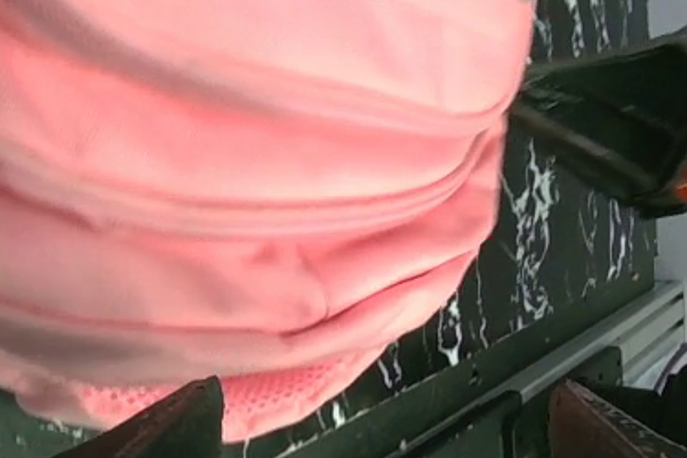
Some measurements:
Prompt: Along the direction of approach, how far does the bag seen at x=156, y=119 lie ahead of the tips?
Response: about 4.2 centimetres

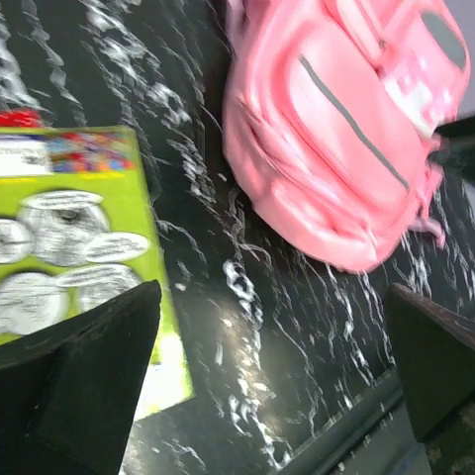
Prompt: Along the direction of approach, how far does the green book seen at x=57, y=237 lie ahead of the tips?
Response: about 7.4 centimetres

